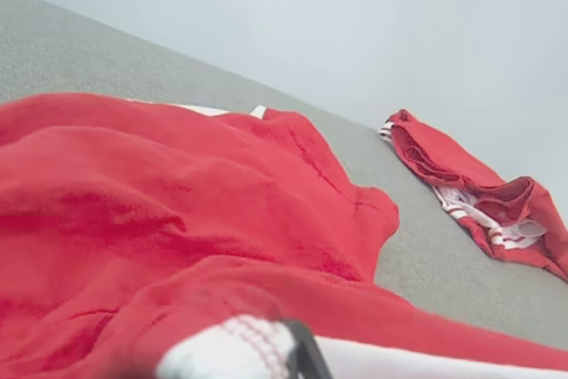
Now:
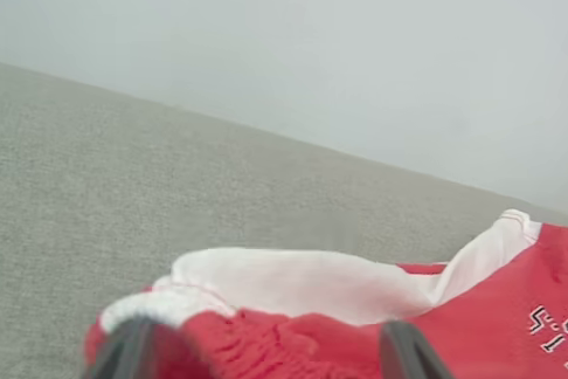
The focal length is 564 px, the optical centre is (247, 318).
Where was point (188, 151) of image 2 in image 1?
out of view
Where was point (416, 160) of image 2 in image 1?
[204, 59]
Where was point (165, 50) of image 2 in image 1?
out of view
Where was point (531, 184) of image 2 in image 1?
[311, 92]
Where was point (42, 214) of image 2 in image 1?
out of view
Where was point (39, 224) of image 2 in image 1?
out of view
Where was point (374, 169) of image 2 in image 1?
[132, 37]
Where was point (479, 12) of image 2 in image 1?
out of view
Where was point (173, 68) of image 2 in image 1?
out of view
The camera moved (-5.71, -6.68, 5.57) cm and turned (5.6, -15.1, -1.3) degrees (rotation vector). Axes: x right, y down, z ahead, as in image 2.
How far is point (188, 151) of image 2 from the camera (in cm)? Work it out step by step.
Same point in image 1: out of view, so can't triangulate
Depth by eye ≈ 31.7 cm
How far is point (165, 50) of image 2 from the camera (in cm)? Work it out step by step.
Same point in image 1: out of view, so can't triangulate
Depth by eye ≈ 52.1 cm
